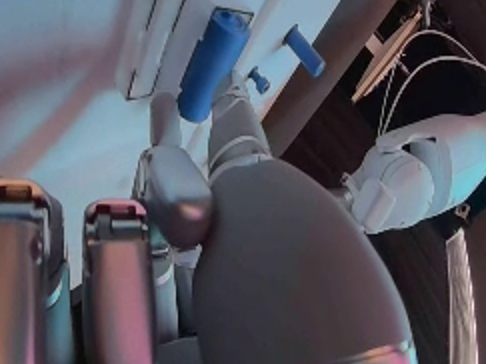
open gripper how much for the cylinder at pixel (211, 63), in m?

0.023 metres

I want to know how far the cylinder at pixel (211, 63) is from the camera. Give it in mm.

150 millimetres

